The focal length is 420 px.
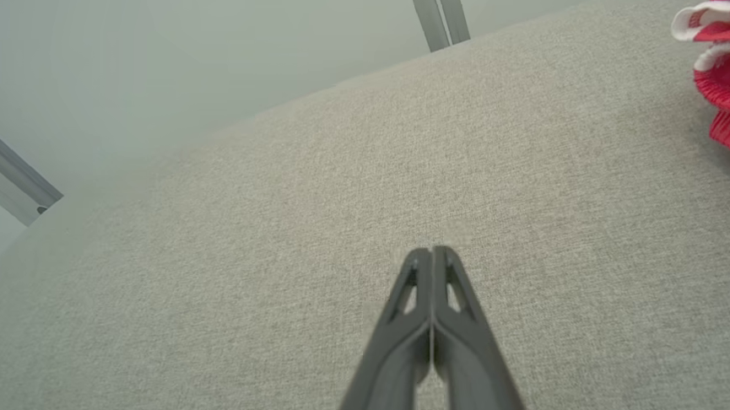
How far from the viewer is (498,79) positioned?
0.325m

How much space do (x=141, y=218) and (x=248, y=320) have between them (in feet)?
0.746

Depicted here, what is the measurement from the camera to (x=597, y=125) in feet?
0.771

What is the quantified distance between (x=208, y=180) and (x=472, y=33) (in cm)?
52.9

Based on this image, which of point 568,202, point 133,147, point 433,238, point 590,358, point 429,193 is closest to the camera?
point 590,358

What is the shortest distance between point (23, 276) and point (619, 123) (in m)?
0.554

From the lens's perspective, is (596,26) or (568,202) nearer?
(568,202)

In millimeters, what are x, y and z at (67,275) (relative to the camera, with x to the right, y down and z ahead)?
(-265, 64, 398)

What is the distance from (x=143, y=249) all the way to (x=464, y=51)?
342 mm

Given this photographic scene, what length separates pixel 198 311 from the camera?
27.5 centimetres

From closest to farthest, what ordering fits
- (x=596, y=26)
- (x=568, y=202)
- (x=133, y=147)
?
(x=568, y=202), (x=596, y=26), (x=133, y=147)

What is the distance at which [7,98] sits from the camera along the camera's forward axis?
3.101 feet

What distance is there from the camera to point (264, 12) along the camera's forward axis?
0.753m

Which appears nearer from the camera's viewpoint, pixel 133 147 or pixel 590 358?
pixel 590 358

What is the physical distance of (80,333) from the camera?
320 millimetres

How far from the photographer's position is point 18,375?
12.63 inches

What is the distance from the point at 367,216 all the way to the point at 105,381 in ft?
0.634

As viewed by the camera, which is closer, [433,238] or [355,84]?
[433,238]

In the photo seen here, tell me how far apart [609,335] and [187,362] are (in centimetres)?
22.5

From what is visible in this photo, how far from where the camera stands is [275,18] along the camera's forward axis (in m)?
0.757

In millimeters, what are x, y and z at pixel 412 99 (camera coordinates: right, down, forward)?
(41, -91, 362)

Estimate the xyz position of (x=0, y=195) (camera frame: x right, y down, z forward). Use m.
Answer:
(-0.773, -0.020, 0.957)

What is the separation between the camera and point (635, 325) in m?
0.153
